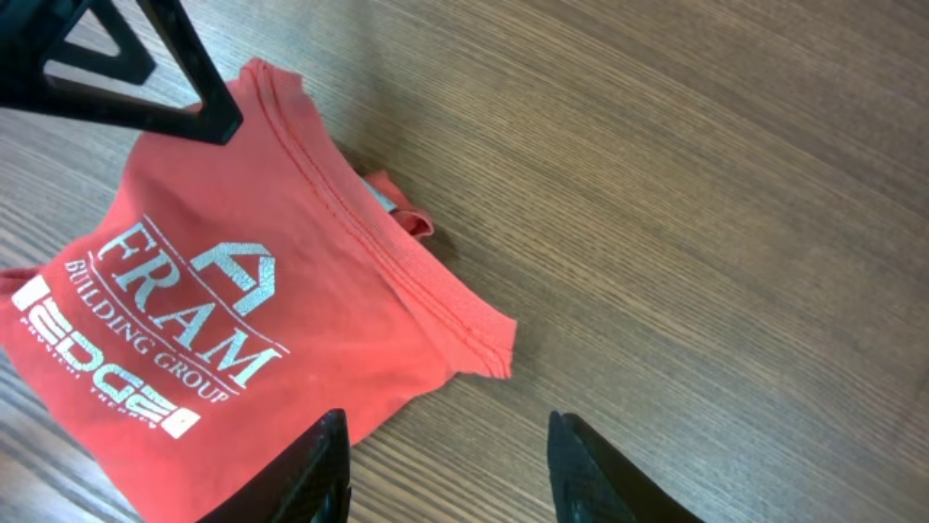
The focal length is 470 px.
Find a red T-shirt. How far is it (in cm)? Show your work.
Pixel: (250, 307)
Opposite edges: (96, 456), (381, 206)
Apparent size = √((381 − 96)² + (456 − 206)²) = 379 px
True size ≈ 19.9 cm
Depth = focal length × true size ÷ apparent size = 470 × 19.9 ÷ 379 = 24.7 cm
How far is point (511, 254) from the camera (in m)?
0.285
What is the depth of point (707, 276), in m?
0.286
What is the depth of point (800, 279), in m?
0.288
